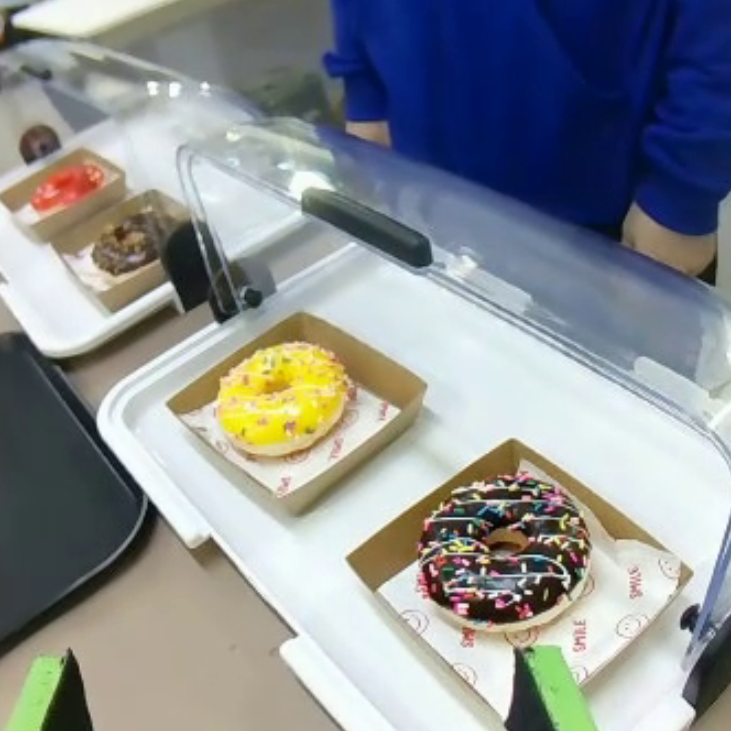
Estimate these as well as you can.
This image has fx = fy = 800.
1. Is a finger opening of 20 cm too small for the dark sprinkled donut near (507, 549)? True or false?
False
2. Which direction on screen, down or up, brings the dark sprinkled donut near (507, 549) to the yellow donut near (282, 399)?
Up
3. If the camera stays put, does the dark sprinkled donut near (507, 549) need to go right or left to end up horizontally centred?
Left
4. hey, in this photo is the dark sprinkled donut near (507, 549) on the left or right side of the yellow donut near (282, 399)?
Right
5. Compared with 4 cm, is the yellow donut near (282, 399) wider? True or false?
True
